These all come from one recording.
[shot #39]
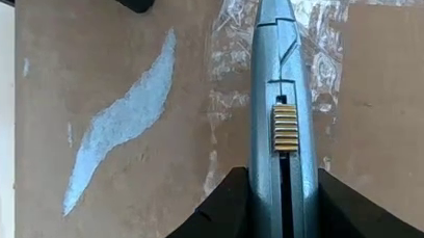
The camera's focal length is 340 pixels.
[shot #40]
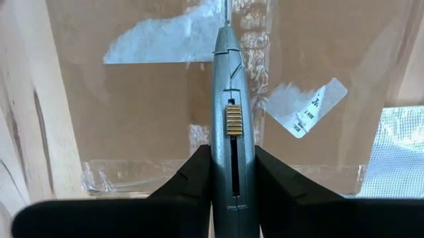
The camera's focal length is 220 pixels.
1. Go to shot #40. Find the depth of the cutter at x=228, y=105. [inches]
Approximately 3.5 inches.
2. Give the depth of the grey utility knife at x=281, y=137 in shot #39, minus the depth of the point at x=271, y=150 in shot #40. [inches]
-2.5 inches.
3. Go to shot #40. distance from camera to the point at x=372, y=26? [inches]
Approximately 4.7 inches.
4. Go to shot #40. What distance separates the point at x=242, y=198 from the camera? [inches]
Approximately 3.1 inches.
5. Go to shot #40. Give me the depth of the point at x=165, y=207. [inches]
Approximately 1.4 inches.
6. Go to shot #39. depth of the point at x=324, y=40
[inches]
Approximately 5.1 inches.
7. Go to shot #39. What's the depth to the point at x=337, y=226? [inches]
Approximately 2.8 inches.
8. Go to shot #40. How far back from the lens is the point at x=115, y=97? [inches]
Approximately 5.4 inches.
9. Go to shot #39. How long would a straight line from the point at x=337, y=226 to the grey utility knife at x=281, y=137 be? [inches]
Approximately 0.9 inches.
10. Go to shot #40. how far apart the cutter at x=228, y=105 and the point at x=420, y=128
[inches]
Approximately 10.7 inches.
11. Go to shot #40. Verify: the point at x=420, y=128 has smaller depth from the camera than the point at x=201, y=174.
No.
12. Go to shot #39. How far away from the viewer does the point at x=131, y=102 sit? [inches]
Approximately 5.6 inches.
